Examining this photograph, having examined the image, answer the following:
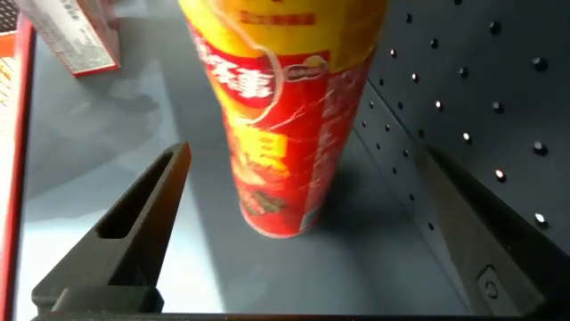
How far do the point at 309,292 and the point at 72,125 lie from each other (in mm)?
268

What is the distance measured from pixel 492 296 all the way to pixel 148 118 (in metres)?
0.293

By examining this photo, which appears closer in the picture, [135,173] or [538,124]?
[538,124]

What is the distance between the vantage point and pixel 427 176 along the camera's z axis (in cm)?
11.1

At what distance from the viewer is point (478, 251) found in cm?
8.1

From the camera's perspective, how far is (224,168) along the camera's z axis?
0.857ft

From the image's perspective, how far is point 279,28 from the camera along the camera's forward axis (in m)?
0.075

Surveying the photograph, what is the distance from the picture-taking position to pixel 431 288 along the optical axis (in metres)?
0.212

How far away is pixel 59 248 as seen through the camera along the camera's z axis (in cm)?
22.3

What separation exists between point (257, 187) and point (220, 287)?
0.330 ft

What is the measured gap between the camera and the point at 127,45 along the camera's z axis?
1.111 feet

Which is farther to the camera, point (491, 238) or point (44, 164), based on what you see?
point (44, 164)

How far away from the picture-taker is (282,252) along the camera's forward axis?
0.226 meters

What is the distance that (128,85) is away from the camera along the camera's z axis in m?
0.307

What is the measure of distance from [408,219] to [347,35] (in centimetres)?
19.5

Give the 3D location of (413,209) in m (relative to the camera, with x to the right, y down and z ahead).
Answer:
(0.101, 0.038, 0.225)

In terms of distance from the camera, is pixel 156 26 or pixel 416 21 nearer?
pixel 416 21

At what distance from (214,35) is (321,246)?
0.185m

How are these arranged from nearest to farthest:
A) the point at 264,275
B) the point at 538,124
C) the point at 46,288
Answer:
the point at 46,288 → the point at 538,124 → the point at 264,275

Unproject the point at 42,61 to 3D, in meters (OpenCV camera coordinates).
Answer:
(-0.271, -0.110, 0.323)

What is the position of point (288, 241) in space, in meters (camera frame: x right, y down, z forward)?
(0.003, 0.064, 0.230)

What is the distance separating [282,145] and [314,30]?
0.053m

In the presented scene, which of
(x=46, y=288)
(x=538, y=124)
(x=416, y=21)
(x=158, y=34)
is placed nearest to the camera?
(x=46, y=288)
